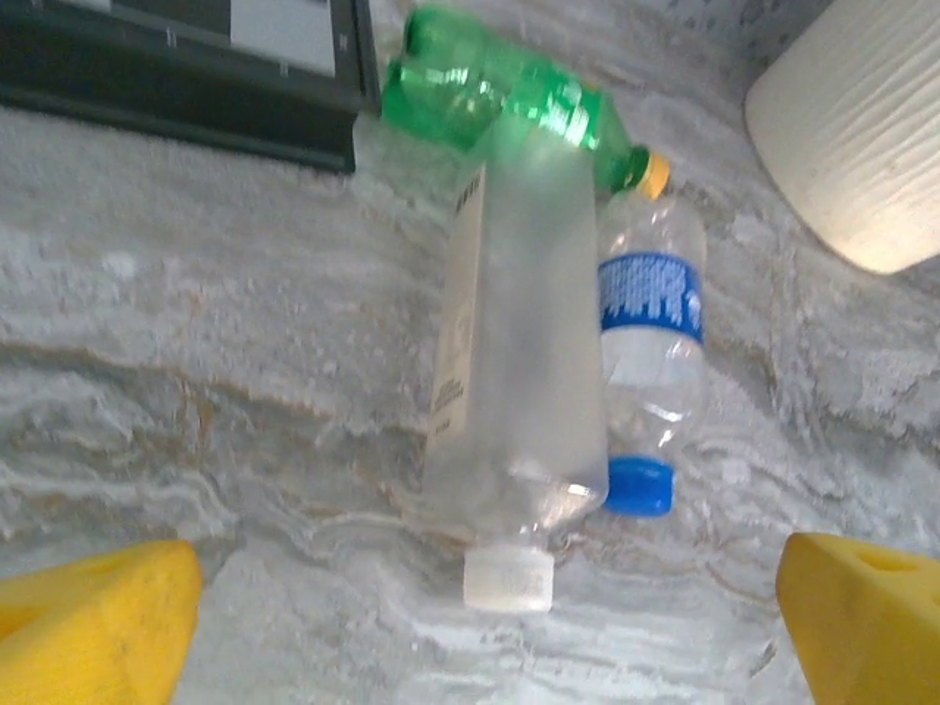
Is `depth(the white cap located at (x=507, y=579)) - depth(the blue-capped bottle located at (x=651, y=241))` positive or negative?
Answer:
negative
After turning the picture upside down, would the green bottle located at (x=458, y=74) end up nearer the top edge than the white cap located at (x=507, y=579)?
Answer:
no
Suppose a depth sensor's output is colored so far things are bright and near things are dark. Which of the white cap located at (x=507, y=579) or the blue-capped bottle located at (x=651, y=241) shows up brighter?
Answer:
the blue-capped bottle
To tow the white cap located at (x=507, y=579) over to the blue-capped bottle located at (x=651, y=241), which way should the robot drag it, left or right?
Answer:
right
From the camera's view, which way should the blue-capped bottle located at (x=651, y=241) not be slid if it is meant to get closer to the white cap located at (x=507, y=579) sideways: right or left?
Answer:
right
